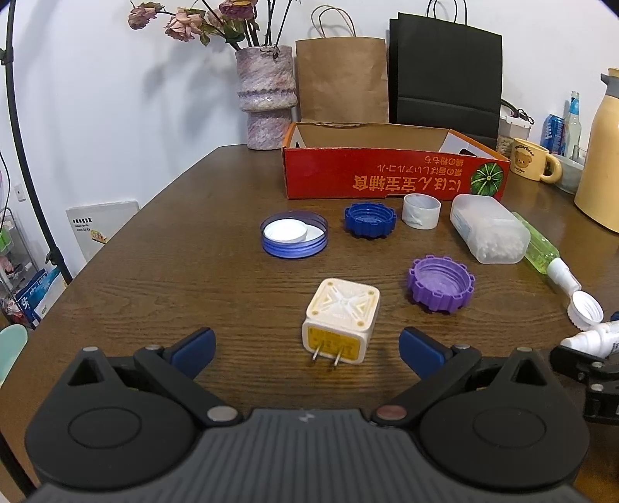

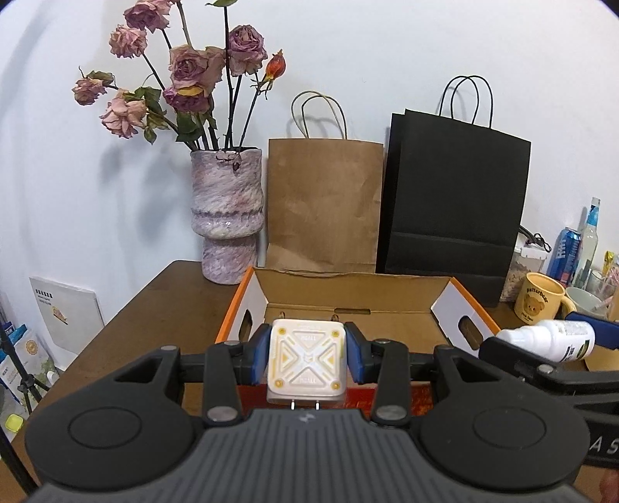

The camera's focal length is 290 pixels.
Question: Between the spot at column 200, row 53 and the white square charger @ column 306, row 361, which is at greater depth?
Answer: the spot at column 200, row 53

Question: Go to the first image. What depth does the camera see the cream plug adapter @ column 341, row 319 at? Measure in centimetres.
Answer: 16.6 cm

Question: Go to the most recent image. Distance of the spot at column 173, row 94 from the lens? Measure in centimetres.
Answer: 31.3 cm

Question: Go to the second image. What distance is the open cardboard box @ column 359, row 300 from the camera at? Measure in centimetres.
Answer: 46.6 cm

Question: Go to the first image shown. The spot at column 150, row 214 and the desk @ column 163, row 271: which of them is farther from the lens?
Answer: the spot at column 150, row 214

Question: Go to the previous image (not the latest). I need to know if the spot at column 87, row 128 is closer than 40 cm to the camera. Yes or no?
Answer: no

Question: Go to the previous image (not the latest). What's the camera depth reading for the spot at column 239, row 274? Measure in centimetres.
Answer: 25.8 cm

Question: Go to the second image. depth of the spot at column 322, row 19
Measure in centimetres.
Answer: 42.7 cm

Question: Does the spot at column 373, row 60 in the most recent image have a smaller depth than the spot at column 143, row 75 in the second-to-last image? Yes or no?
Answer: yes

